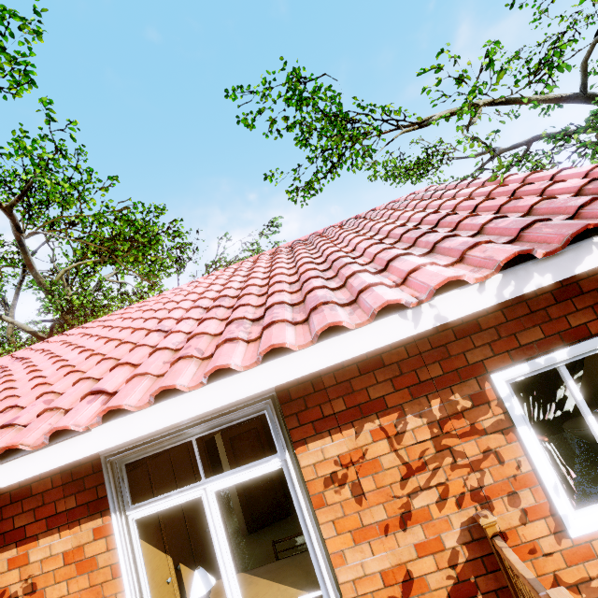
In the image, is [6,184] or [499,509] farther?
[6,184]

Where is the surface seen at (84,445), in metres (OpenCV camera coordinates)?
(-1.86, 1.27, 2.59)

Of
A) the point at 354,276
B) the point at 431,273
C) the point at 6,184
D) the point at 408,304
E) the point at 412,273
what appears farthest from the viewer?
the point at 6,184

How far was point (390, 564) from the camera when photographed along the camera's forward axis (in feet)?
8.71

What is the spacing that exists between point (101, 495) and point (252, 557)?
3.62 m

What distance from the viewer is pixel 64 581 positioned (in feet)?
9.85

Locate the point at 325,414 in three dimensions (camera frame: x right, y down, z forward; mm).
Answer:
(264, 1145, 2967)

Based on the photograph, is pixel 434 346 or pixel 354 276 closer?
pixel 434 346

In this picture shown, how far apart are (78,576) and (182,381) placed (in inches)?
96.0

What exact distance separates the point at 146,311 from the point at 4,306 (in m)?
25.5

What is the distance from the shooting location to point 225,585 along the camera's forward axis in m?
2.83

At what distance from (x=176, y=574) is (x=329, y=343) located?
140 inches

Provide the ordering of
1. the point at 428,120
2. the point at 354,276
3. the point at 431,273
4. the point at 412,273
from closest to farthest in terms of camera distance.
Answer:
the point at 431,273, the point at 412,273, the point at 354,276, the point at 428,120

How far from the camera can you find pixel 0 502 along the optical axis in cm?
325

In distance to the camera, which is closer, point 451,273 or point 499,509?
point 451,273

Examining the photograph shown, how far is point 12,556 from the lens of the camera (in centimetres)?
312

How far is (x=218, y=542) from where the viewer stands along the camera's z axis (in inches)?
115

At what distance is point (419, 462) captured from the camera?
2.78 meters

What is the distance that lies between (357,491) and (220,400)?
1558 millimetres

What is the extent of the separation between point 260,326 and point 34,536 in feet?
10.6

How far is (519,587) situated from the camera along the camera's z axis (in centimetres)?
230

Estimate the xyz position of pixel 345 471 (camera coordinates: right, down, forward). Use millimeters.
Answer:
(440, 1641, 2846)

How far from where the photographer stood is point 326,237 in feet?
21.9
